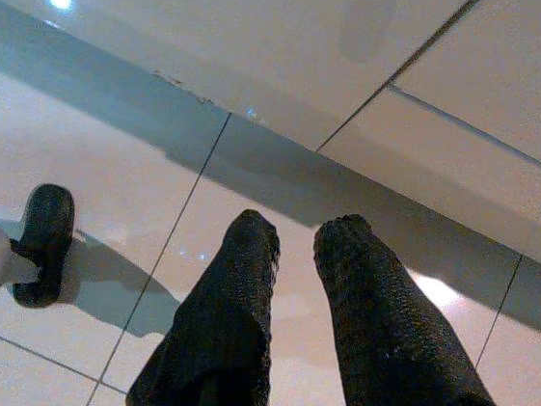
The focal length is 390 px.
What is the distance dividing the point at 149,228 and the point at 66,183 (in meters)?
0.157

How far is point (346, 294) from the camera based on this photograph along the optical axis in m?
0.078

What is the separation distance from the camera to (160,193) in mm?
650

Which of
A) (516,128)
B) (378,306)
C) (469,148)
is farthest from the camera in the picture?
(469,148)

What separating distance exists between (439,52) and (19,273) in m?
0.567

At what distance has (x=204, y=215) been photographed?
2.146 ft

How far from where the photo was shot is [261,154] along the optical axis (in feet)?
2.178

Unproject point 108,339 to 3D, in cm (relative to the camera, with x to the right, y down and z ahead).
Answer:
(-26.5, 22.4, 63.0)

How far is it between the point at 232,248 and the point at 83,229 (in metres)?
0.637

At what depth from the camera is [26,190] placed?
25.04 inches

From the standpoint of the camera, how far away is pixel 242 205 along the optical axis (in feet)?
2.167

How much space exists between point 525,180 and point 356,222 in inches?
14.92

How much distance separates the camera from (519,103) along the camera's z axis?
0.271 m

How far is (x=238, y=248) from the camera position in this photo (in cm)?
7.9

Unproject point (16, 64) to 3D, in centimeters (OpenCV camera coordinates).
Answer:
(-42.2, -23.1, 63.8)

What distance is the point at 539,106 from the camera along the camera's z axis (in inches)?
10.37

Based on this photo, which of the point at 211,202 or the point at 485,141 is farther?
the point at 211,202

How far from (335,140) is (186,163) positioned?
271 millimetres

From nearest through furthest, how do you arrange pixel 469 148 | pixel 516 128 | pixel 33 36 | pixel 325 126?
pixel 516 128, pixel 469 148, pixel 325 126, pixel 33 36

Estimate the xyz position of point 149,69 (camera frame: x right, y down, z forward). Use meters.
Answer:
(-0.175, -0.193, 0.559)

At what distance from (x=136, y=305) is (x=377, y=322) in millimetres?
638

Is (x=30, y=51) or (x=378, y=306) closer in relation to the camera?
(x=378, y=306)

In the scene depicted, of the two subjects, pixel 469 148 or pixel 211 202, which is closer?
pixel 469 148
